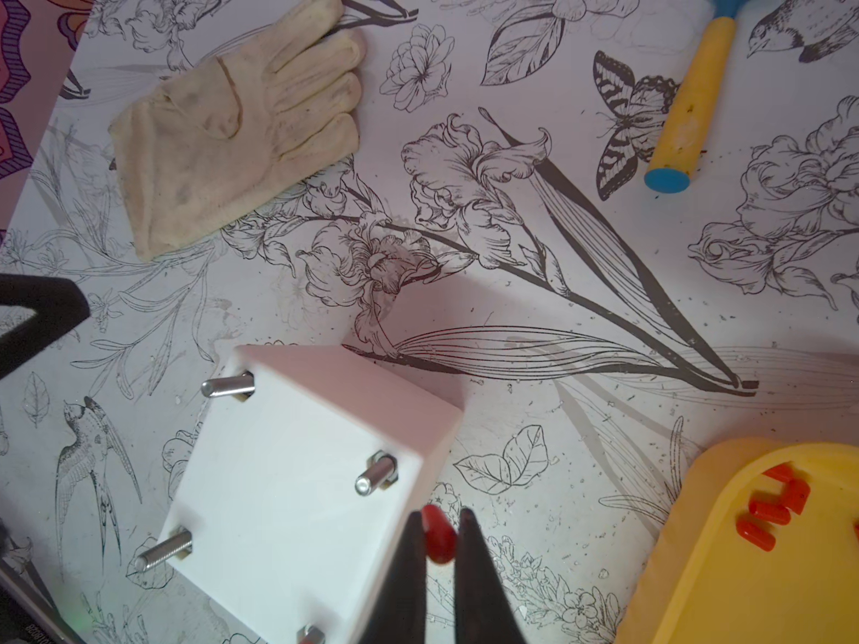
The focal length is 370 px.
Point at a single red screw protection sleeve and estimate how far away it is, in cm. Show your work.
Position in the image: (438, 536)
Opposite edges: (436, 505), (444, 565)
Size in pixels = √((444 − 436)² + (565 − 505)²) = 61 px
Physical size ≈ 1.4 cm
Distance from the camera = focal length × physical size ÷ size in pixels = 370 × 1.4 ÷ 61 = 8.5 cm
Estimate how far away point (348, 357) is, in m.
0.262
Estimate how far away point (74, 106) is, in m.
0.367
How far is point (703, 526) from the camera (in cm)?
17.2
